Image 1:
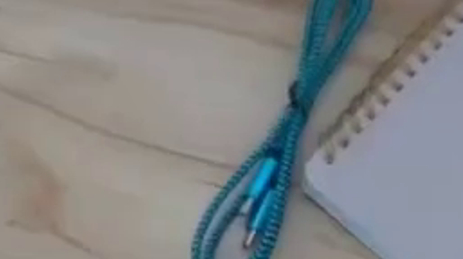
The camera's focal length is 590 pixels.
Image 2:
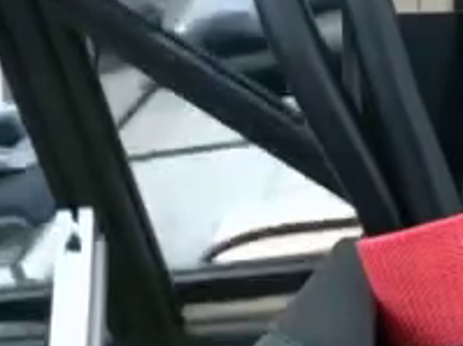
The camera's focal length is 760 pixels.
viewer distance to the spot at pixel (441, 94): 89 millimeters
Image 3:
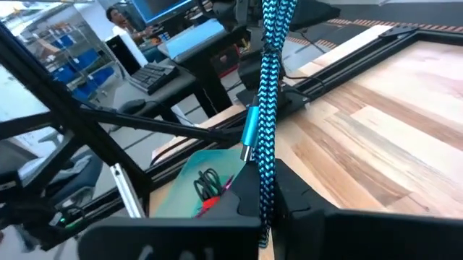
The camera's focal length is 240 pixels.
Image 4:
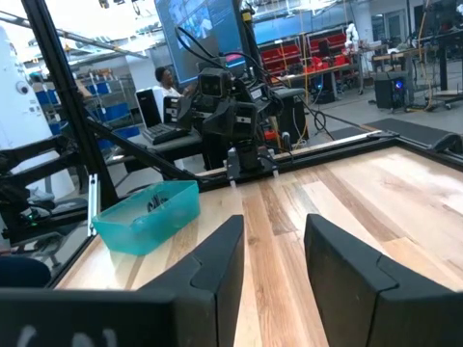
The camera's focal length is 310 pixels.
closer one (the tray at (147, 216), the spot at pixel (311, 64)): the tray at (147, 216)
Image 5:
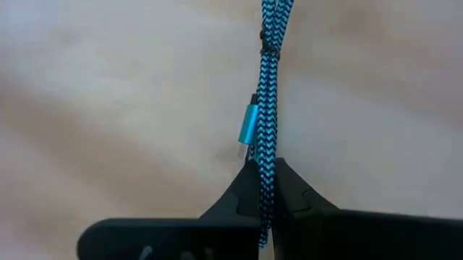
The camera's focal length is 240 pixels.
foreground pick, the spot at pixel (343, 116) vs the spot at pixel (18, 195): the spot at pixel (343, 116)
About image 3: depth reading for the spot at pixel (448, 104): 375 millimeters
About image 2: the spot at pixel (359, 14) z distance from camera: 82 millimeters
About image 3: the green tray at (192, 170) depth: 458 millimeters
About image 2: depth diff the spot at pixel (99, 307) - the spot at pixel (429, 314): 332 millimeters
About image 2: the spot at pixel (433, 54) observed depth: 89 millimeters
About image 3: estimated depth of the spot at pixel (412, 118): 382 millimeters
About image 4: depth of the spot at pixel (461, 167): 547 millimeters
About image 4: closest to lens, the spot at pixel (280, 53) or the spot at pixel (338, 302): the spot at pixel (338, 302)
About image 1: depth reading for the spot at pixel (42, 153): 261 millimeters
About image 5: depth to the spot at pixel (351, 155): 109 millimeters
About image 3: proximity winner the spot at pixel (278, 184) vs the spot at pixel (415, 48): the spot at pixel (278, 184)
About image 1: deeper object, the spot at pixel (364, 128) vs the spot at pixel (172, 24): the spot at pixel (172, 24)
